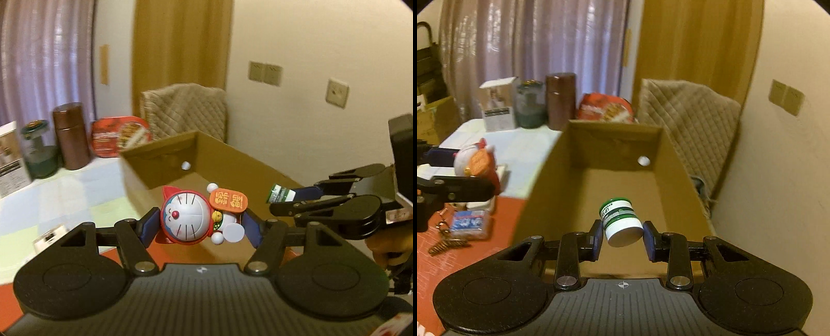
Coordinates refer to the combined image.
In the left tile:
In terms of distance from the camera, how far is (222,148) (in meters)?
0.44

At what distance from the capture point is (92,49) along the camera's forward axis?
101.1cm

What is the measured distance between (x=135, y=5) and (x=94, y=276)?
763 mm

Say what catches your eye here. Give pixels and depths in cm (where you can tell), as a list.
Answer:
- cardboard box (165, 157): 45.9 cm
- cat figurine (193, 220): 13.0 cm
- table (77, 186): 45.2 cm
- white carton (10, 160)
- quilted chair (186, 111): 78.0 cm
- glass jar (39, 150)

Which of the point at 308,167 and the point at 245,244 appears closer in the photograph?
the point at 245,244

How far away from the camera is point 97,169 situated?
0.53 metres

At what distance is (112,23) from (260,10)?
69.4 cm

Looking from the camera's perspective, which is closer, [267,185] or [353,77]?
[267,185]

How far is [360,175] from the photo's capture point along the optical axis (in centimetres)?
17.0

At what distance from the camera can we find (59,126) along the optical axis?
0.44 metres

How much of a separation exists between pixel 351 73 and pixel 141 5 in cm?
78.8

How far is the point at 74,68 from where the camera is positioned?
3.422 feet

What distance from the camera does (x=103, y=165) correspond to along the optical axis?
0.55 metres

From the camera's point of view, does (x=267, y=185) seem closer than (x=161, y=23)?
Yes

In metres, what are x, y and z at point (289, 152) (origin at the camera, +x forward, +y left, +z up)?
(0.793, -0.385, 0.053)

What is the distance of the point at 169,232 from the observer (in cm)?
13.0

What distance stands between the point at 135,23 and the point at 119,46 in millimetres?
165

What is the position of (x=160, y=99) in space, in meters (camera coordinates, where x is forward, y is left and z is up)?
(0.682, 0.155, 0.243)
